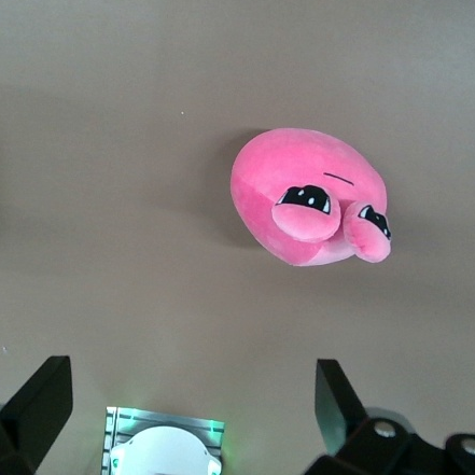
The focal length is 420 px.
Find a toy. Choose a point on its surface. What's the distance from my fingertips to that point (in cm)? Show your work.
Where the fingertips would meet: at (198, 370), depth ≈ 16.4 cm
Toy: at (307, 194), depth ≈ 39.2 cm
Forward = object depth − fingertip depth = 39.2 − 16.4 = 22.8 cm
Right of the fingertips ≈ 8.8 cm
Down from the fingertips ≈ -8.2 cm
Total distance = √(forward² + right² + down²) = √(22.8² + 8.8² + (-8.2)²) = 25.8 cm
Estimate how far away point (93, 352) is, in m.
0.642
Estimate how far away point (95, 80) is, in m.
0.522
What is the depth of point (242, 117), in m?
0.536
